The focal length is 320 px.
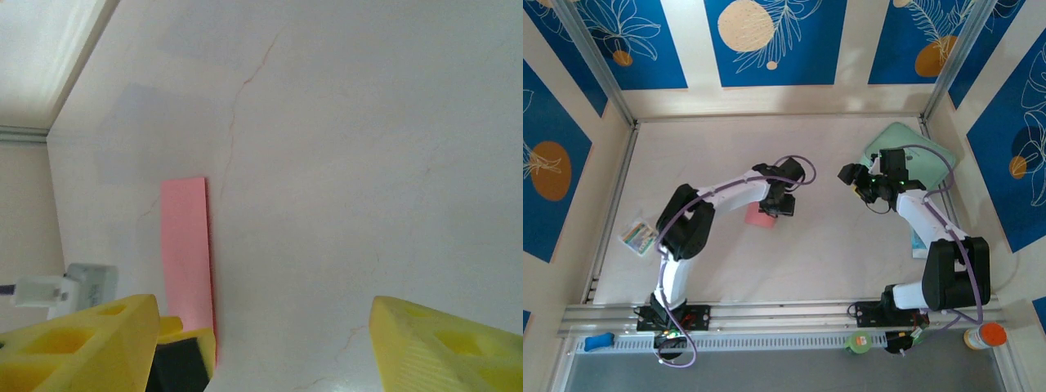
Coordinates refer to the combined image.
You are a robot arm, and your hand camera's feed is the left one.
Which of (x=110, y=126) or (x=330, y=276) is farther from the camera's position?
(x=110, y=126)

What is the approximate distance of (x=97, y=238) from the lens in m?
0.558

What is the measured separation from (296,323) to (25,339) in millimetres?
212

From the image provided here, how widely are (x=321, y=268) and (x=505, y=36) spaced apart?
167mm

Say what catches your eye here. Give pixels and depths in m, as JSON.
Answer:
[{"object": "paper", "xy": [186, 246], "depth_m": 0.355}]

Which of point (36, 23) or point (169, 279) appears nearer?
point (169, 279)

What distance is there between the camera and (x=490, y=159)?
0.157m

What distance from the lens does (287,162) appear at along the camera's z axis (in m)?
0.247

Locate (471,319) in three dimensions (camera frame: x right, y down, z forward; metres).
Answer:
(0.111, 0.065, 0.167)

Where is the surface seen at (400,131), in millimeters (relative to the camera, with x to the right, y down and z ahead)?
(82, -38, 187)

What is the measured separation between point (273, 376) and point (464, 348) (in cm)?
23.6

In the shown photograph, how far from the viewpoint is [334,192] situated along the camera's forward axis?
0.723 ft

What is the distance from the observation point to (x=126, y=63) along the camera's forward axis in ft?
1.425

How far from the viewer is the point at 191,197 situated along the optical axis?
342 millimetres

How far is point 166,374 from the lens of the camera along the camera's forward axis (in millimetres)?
217

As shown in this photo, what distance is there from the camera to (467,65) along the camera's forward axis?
16.2 cm

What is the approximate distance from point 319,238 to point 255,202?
0.069 m

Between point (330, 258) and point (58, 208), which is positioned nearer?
point (330, 258)
